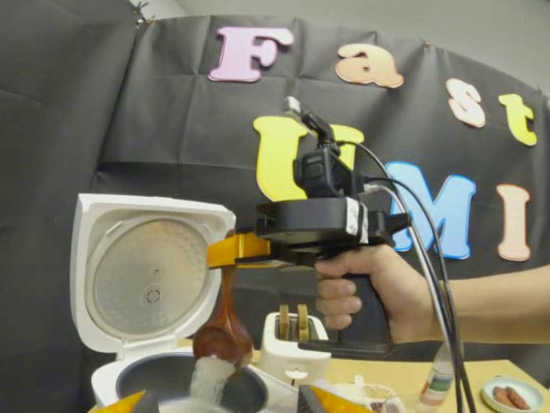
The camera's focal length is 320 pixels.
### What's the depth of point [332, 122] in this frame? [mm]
~1027 mm

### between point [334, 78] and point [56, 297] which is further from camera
point [334, 78]

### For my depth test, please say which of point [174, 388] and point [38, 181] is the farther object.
point [38, 181]

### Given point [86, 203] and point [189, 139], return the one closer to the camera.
point [86, 203]

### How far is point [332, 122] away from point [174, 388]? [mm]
~983 mm

